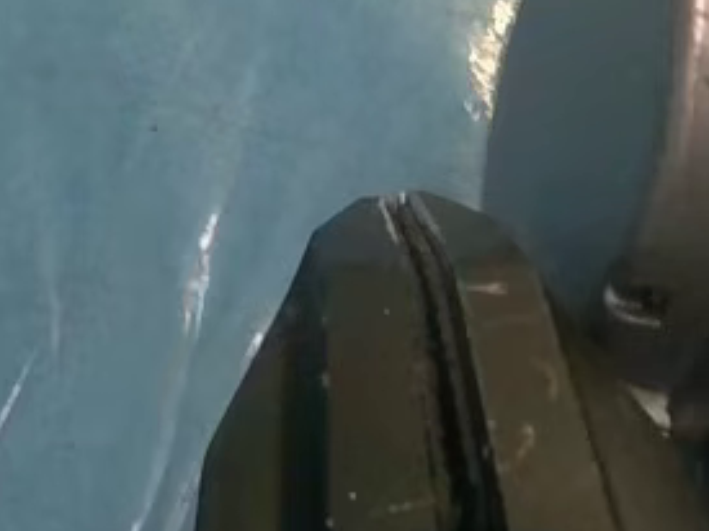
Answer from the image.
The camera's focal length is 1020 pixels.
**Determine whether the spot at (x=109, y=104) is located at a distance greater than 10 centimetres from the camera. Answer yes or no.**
Yes.

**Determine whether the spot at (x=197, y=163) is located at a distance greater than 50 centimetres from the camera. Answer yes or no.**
No.

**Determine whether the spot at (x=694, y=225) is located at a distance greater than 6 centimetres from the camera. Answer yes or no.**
Yes.

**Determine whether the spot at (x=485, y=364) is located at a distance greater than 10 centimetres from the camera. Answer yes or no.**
No.

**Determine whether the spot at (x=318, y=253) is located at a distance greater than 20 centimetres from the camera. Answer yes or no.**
No.

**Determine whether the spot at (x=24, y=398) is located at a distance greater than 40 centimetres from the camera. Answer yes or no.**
No.

